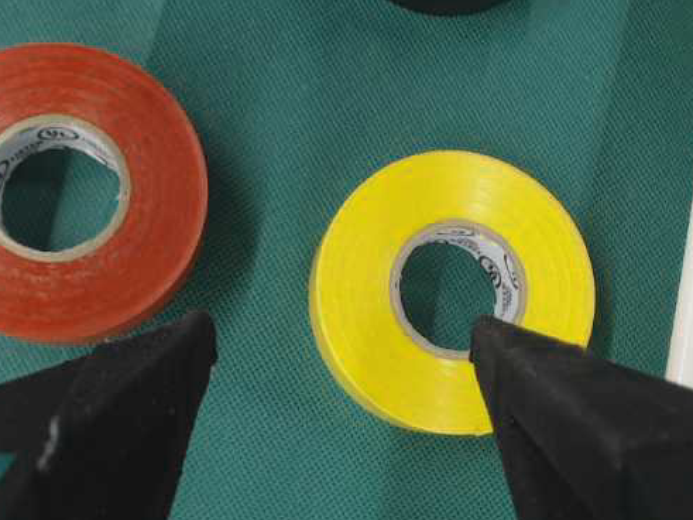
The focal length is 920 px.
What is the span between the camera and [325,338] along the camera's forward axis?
0.747 feet

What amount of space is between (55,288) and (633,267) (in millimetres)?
158

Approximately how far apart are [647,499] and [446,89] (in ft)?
0.64

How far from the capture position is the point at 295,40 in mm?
262

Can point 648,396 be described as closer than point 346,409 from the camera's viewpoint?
Yes

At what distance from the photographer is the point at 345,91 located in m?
0.26

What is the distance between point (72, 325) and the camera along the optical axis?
0.22 m

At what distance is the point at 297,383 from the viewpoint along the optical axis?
242mm

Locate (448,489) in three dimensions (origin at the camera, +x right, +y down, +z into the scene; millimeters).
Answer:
(27, 61, 242)

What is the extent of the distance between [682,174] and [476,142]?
0.06m

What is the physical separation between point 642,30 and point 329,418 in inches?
5.93

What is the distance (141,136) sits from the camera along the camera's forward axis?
9.06 inches

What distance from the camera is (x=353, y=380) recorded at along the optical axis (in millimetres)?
226

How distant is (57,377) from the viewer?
0.11 metres

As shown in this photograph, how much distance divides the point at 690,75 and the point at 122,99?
168 millimetres

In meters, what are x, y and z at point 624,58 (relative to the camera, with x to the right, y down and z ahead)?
(0.083, -0.060, 0.277)

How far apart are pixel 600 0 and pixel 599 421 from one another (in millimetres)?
211

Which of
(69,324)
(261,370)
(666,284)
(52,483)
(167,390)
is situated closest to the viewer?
(52,483)

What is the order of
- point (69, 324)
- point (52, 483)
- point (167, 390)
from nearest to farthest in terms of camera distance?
point (52, 483)
point (167, 390)
point (69, 324)

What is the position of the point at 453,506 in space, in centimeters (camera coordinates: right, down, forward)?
(2.9, 6.6, 24.2)

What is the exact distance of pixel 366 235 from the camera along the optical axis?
23.4cm

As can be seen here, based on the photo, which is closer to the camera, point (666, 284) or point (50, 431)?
point (50, 431)

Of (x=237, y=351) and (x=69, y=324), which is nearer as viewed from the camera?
(x=69, y=324)
